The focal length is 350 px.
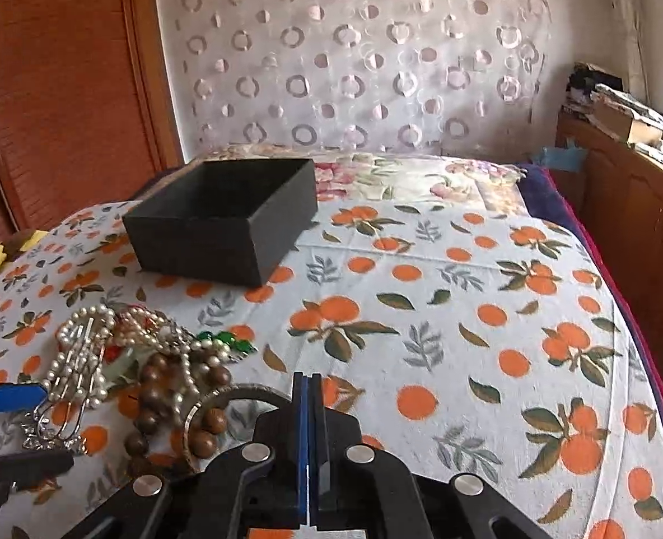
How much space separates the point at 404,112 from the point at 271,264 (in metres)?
1.98

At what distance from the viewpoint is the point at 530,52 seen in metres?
1.48

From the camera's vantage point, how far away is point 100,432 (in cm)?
14.9

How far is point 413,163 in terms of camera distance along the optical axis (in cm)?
126.2

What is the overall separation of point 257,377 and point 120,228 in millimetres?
306

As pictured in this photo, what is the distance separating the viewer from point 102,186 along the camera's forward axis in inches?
39.83

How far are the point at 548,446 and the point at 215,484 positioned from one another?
6.37 inches

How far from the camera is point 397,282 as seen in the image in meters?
0.25

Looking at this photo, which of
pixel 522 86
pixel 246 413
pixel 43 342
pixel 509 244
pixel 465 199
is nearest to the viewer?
pixel 246 413

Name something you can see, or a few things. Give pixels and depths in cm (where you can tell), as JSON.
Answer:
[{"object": "beads", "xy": [152, 403], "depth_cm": 15.8}, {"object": "box", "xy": [225, 224], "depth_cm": 22.1}, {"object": "bangle", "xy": [225, 398]}]

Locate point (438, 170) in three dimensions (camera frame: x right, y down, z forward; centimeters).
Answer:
(40.0, -37.3, 120.7)

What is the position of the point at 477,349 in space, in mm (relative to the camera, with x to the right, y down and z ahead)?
(89, 47, 192)

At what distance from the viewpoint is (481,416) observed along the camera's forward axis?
155 millimetres

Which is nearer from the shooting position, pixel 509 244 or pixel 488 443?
pixel 488 443

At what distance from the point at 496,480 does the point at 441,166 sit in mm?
1268

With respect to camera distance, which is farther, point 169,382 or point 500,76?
point 500,76

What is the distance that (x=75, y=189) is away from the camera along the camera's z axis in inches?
34.75

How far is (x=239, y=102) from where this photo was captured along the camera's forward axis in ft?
6.67
